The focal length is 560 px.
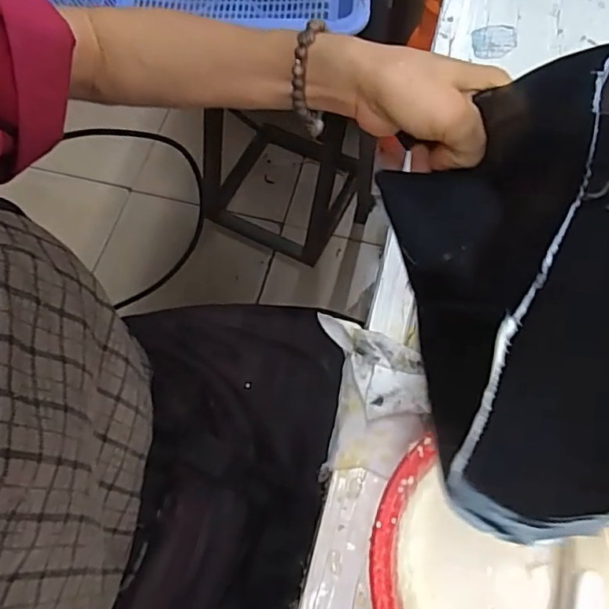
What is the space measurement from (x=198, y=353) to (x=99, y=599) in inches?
9.53

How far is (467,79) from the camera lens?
301 millimetres

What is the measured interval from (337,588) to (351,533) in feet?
0.12

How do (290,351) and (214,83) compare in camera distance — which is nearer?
(214,83)

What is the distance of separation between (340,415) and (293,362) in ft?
0.35

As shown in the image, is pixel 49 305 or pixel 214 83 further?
pixel 214 83

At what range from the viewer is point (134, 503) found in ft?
1.20

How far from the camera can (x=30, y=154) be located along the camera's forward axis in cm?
35.9

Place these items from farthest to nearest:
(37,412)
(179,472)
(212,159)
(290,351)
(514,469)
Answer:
1. (212,159)
2. (290,351)
3. (179,472)
4. (514,469)
5. (37,412)

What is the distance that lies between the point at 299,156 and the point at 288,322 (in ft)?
2.95

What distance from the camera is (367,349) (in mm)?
462

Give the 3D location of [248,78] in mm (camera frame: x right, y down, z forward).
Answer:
(-37, -153, 365)

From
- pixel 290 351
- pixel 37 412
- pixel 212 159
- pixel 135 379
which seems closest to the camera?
pixel 37 412

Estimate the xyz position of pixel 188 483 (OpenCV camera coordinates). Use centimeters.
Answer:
(-8.2, 12.5, 43.5)

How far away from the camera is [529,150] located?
0.27 m

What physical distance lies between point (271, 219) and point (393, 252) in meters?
0.91

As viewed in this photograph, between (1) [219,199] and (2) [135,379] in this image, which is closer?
(2) [135,379]

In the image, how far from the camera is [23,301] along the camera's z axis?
0.807 ft

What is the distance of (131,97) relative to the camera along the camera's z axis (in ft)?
1.36

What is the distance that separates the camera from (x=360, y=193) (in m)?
1.35

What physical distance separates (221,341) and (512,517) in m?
0.32

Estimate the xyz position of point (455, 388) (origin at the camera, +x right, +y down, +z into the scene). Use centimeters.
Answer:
(7.5, 3.9, 27.8)

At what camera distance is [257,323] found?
1.926 ft
